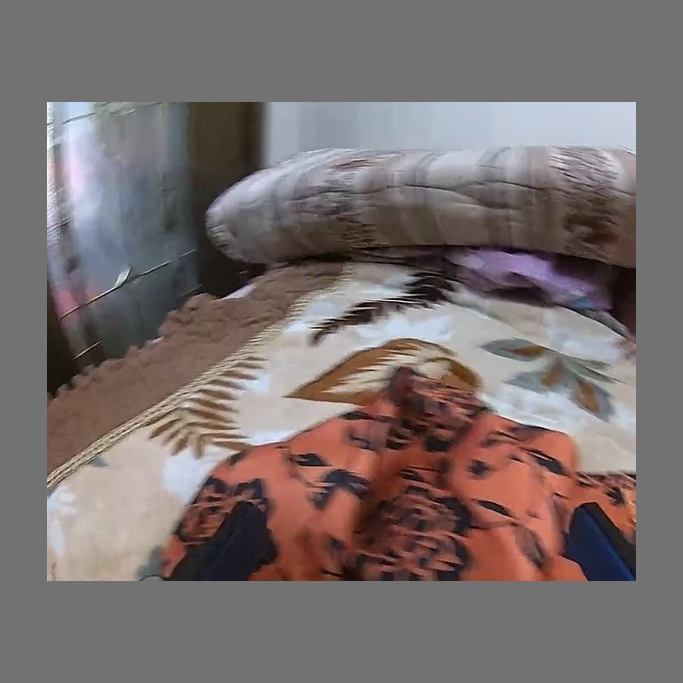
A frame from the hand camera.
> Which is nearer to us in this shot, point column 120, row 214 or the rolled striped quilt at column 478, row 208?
The rolled striped quilt at column 478, row 208 is nearer the lens.
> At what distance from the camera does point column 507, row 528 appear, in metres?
Approximately 0.148 meters.
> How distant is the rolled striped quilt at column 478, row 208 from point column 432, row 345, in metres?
Approximately 0.154 meters.
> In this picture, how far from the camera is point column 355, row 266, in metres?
Depth: 0.525 meters.
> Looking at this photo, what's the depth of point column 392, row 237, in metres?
Roughly 0.461 meters.
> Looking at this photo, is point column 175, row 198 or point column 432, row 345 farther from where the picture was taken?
The more distant is point column 175, row 198.
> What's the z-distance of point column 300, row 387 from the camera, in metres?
The camera is 0.343 meters from point column 300, row 387.
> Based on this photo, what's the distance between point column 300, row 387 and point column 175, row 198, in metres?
Looks like 0.649 meters.
